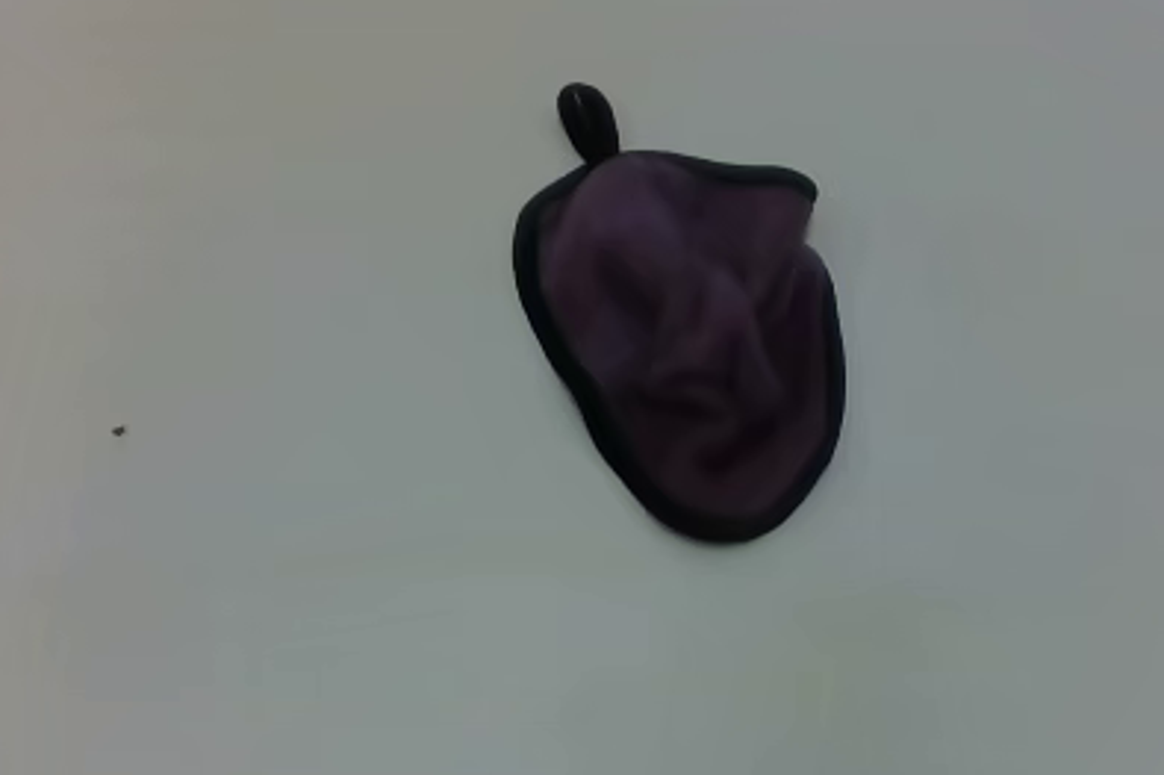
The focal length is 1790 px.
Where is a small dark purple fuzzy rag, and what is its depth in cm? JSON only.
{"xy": [699, 340], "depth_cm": 58.1}
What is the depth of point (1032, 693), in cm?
55.6
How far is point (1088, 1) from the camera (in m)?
0.731
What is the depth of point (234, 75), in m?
0.676
